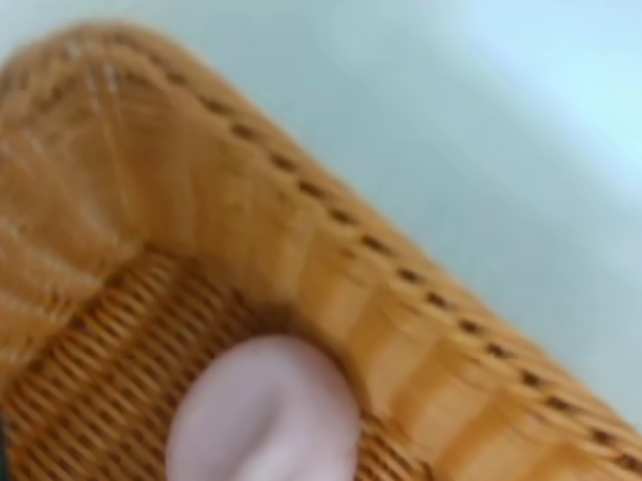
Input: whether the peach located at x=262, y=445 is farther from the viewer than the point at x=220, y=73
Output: No
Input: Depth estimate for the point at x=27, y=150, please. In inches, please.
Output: ~9.6 in
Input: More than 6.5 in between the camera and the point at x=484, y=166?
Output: Yes
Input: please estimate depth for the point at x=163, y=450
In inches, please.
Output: ~11.6 in
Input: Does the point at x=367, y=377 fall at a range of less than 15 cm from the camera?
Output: No
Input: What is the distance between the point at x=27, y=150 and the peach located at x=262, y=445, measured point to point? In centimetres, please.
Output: ~11.7 cm
